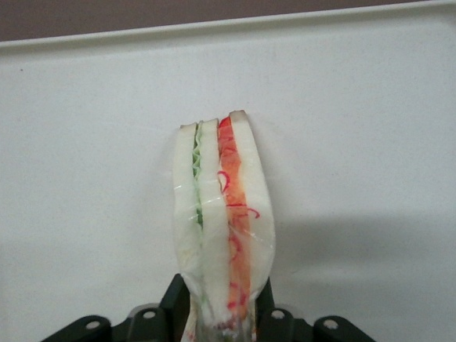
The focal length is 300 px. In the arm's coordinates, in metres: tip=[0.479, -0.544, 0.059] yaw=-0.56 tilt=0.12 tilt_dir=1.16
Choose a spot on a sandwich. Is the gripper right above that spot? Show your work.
Sandwich: pixel (219, 227)
Where the gripper would land: (223, 289)
Error right in the picture ~ 0.001 m
Error up in the picture ~ 0.037 m
Picture right, in the arm's axes = (cos(yaw), sin(yaw)) = (cos(-0.56), sin(-0.56)) = (0.847, -0.531)
Picture up, in the arm's axes = (-sin(yaw), cos(yaw)) = (0.531, 0.847)
Move = error right * picture right + error up * picture up = 0.001 * (0.847, -0.531) + 0.037 * (0.531, 0.847) = (0.020, 0.031) m
Target = tip + move = (0.479, -0.544) + (0.020, 0.031) = (0.499, -0.513) m
Distance to move = sqrt(0.020**2 + 0.031**2) = 0.037 m
Lined up (within 0.02 m)? 0.037 >= 0.02, so no
